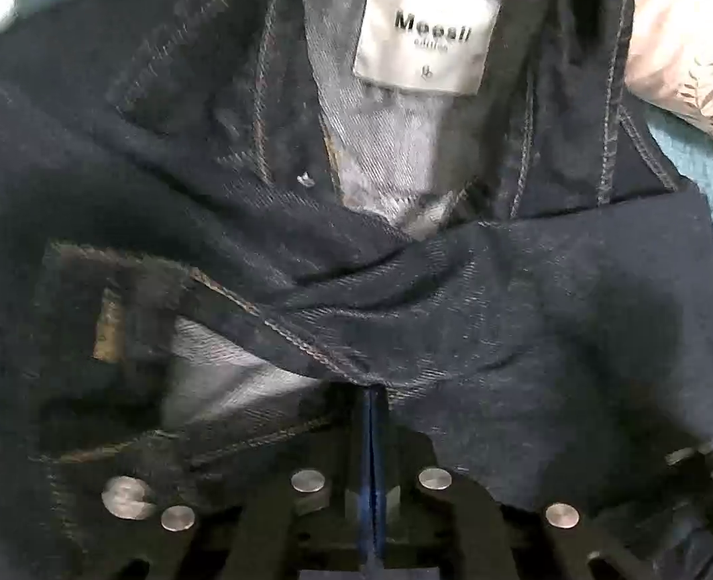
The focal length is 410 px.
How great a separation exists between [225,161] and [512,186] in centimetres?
9.9

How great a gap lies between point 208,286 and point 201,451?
5.4 centimetres

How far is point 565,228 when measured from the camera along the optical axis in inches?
5.69

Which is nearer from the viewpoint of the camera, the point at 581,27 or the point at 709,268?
the point at 581,27

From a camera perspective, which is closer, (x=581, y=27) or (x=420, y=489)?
(x=420, y=489)

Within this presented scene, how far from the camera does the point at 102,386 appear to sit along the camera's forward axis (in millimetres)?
115

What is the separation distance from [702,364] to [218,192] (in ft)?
0.761

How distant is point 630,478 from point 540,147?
15.7 cm

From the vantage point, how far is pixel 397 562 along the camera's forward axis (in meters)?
0.065

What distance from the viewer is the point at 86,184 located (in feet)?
0.398

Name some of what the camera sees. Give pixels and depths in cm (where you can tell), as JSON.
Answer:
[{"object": "dark blue denim jacket", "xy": [563, 319], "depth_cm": 14.9}, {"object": "metal button", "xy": [127, 497]}]

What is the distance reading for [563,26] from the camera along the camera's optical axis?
0.114 metres

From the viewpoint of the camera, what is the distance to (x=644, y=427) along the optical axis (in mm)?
151

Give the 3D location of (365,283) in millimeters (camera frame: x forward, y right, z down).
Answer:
(133, 3, -2)

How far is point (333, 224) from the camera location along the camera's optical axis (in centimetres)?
13.2

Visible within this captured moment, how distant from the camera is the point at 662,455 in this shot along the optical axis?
149 mm

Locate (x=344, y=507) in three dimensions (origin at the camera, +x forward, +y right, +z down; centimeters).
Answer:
(7.4, -0.2, 4.3)
